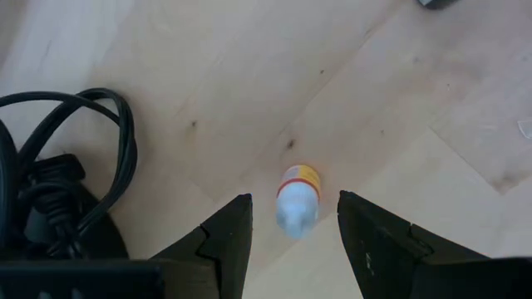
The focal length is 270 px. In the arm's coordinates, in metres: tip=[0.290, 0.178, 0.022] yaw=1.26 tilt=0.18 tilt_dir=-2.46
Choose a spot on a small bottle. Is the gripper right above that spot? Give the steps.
Small bottle: pixel (298, 193)
Spot straight below the gripper: (293, 199)
Error right in the image ≈ 0.002 m
Error up in the image ≈ 0.004 m
Image right, in the arm's axes = (cos(yaw), sin(yaw)) = (cos(1.26), sin(1.26)) = (0.306, 0.952)
Image up, in the arm's axes = (-sin(yaw), cos(yaw)) = (-0.952, 0.306)
Move = error right × image right + error up × image up = 0.002 × (0.306, 0.952) + 0.004 × (-0.952, 0.306) = (-0.003, 0.003) m
New position = tip + move = (0.290, 0.178) + (-0.003, 0.003) = (0.287, 0.181) m
Length of the move = √((-0.003)² + 0.003²) = 0.004 m
Lined up (within 0.02 m)? 0.004 < 0.02, so yes
